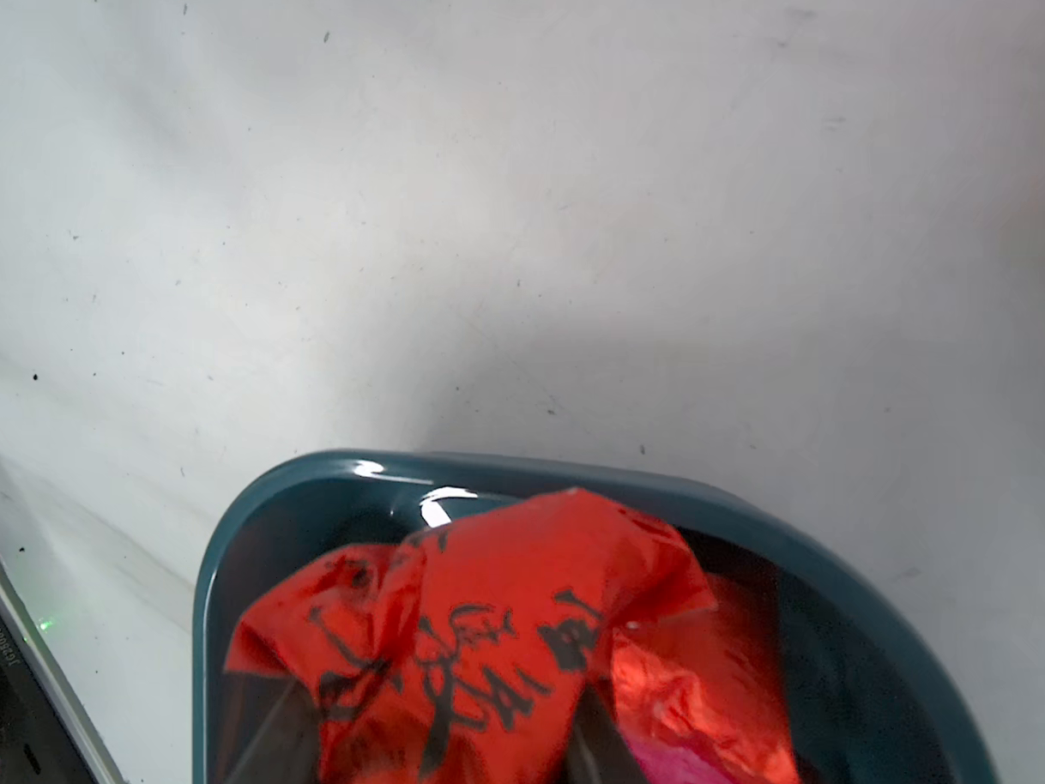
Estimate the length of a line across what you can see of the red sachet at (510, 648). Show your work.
True size ≈ 6.0 cm
Endpoints: (321, 758), (686, 546)
Size in pixels = √((686 − 321)² + (758 − 546)²) = 422 px
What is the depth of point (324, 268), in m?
0.206
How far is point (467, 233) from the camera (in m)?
0.183
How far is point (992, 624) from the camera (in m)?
0.132
